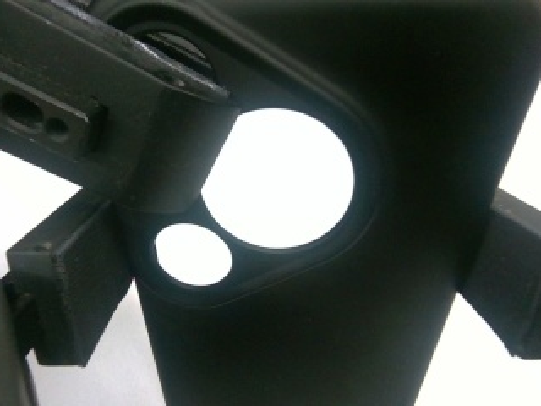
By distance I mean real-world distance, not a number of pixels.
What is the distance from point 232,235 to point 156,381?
6.19 inches

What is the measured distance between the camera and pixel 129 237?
8.5 centimetres

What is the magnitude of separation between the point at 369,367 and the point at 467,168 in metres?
0.06

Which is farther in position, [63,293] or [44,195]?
[44,195]

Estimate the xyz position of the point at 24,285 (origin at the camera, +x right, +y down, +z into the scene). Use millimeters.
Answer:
(-46, 15, 66)

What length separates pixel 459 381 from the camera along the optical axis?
0.559 feet

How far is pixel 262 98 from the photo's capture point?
0.07 meters

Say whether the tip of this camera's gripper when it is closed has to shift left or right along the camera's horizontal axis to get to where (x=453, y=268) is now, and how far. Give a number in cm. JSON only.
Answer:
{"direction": "right", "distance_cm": 3.6}

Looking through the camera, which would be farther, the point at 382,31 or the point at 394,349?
the point at 394,349

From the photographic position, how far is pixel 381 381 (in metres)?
0.10

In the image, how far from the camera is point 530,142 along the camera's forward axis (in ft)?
0.79

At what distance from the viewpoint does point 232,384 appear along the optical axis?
0.325 ft

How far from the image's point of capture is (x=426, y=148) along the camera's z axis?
0.234 ft

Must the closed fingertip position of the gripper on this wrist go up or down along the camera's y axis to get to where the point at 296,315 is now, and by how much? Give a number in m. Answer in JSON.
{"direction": "down", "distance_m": 0.019}

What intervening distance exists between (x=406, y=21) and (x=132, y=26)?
4.6 centimetres

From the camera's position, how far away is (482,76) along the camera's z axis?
66 mm

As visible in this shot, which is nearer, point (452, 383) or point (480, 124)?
point (480, 124)

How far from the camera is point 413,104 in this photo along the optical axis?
0.223ft

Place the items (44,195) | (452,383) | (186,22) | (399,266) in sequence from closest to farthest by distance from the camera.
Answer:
(186,22), (399,266), (452,383), (44,195)

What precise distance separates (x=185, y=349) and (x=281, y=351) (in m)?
0.03

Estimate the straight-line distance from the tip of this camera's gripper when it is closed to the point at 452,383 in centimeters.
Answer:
12.3

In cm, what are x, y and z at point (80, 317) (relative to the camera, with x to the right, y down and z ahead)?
(-3.8, 2.3, 7.2)

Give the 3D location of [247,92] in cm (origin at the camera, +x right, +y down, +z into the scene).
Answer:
(-0.4, -2.0, 6.7)

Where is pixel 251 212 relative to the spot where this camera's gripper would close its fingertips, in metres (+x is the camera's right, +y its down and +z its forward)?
(-0.009, -0.006, -0.028)

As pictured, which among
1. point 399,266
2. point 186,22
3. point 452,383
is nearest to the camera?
point 186,22

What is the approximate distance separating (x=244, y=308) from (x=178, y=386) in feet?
0.11

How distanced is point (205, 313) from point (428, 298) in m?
0.05
